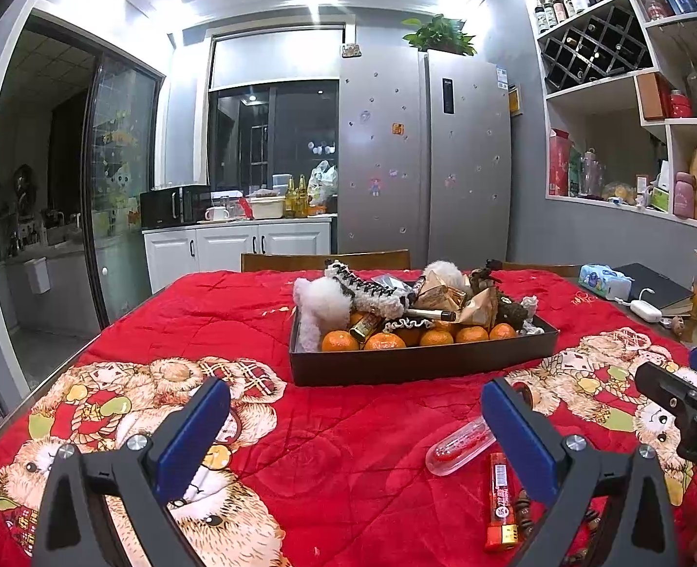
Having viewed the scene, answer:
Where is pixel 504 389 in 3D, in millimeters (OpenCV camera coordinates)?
(56, 38, 93)

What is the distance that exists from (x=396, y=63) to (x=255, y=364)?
1.45 meters

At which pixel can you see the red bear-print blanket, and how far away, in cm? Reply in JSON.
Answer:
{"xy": [354, 443], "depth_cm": 20.3}

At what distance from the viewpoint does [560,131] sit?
3.191 feet

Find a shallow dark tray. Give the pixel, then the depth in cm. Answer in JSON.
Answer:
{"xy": [423, 363], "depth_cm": 27.7}

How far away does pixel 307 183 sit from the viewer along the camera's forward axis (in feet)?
6.66

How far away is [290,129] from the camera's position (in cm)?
196.9

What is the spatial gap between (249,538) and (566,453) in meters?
0.17

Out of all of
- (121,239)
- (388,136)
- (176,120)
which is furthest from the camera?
(176,120)

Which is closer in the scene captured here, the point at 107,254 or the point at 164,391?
the point at 164,391

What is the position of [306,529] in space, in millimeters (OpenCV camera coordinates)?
(-26, 143, 130)

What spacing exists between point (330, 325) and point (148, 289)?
83.87 inches

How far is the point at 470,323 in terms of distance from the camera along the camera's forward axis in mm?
315

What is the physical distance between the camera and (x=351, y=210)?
134.6 cm

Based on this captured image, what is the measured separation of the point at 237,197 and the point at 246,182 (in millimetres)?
239

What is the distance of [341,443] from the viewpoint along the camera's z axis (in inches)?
7.99

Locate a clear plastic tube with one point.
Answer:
(460, 446)

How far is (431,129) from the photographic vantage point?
123.4 centimetres

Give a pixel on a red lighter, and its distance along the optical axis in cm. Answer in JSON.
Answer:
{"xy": [499, 501], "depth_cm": 13.2}

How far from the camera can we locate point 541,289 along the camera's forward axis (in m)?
0.54

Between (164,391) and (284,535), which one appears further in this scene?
(164,391)
